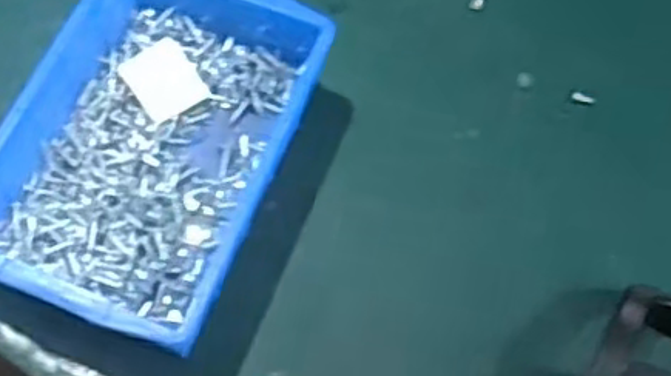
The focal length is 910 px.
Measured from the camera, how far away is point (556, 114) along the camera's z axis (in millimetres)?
549

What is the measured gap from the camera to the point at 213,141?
1.684 ft

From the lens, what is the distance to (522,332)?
0.485 metres

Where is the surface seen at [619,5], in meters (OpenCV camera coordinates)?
(0.176, -0.114, 0.575)

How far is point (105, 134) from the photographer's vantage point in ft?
1.651

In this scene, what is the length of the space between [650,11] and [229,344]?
331mm

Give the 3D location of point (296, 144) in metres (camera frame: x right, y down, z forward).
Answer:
(-0.022, -0.025, 0.525)

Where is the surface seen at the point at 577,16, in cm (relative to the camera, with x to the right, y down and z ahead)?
(14.9, -10.6, 57.0)

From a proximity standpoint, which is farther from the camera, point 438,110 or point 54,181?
point 438,110

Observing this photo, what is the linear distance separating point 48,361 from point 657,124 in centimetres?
38.2

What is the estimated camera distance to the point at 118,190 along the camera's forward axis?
1.614 ft

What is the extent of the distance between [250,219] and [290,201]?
26mm

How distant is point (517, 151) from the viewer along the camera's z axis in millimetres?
536

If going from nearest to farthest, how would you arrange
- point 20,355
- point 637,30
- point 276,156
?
point 20,355, point 276,156, point 637,30

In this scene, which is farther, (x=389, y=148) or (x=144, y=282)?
(x=389, y=148)

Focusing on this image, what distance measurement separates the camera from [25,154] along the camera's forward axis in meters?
0.471

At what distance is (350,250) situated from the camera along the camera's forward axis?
19.89 inches

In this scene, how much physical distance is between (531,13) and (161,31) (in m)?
0.228

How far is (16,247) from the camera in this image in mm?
463

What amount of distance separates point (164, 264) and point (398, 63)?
7.49 inches

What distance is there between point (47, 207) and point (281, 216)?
0.127m

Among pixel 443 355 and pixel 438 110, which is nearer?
pixel 443 355

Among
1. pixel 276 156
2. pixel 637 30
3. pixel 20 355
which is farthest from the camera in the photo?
pixel 637 30
